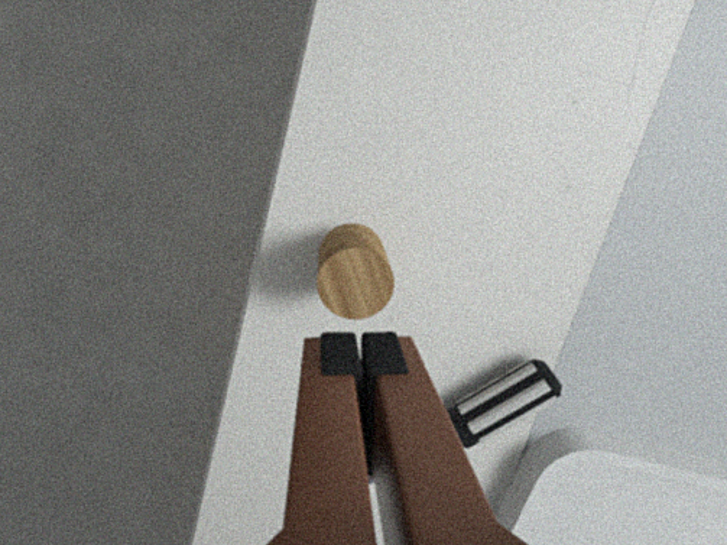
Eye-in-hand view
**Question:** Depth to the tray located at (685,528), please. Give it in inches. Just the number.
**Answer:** 10.9

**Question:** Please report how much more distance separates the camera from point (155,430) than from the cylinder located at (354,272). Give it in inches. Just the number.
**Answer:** 32.2

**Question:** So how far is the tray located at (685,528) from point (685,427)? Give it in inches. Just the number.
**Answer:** 2.4

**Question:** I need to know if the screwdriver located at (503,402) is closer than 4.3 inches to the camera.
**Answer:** Nope.

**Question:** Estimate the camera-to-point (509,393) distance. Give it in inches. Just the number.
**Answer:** 8.8

